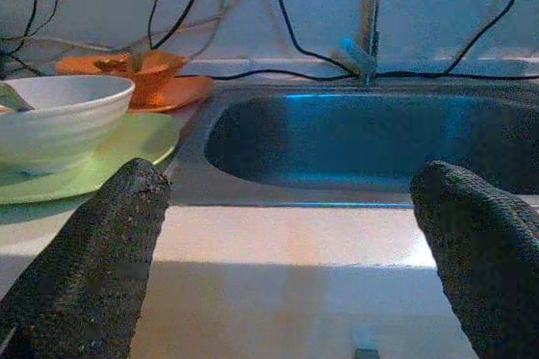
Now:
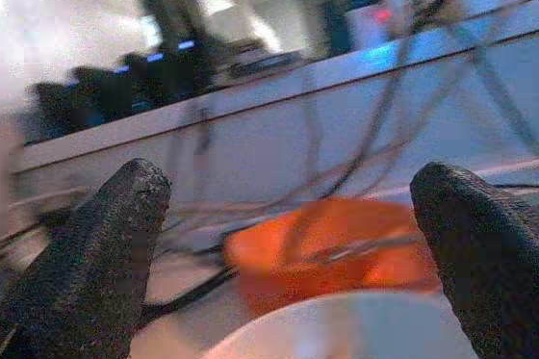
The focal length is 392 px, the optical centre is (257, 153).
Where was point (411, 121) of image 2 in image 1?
[226, 6]
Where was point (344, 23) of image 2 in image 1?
out of view
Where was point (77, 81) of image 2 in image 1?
out of view
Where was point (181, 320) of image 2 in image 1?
hidden
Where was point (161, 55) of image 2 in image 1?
out of view
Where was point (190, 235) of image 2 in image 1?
[46, 61]
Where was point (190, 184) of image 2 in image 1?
[50, 18]
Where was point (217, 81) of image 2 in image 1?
out of view
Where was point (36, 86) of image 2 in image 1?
out of view
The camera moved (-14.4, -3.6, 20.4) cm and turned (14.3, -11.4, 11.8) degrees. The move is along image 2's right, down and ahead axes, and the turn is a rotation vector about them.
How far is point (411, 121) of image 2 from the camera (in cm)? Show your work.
In image 1: (226, 6)
Lens distortion: small
With the camera's turn undone = (226, 6) rotated by (-14.3, 11.4, -11.8) degrees = (286, 111)
Disparity in x = 286 - 411 = -125 px
Pixels from centre = 286 - 257 = 29 px
Depth = (focal length * move right - pixels from centre * move ahead) / disparity = (392 * (-14.4) - 29 * 20.4) / (-125) = (-5644.8 - 591.6) / (-125) = -6236.4 / (-125) = 49.9 cm
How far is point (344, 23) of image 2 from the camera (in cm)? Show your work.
In image 1: out of view, so can't triangulate
Depth ≈ 55.8 cm
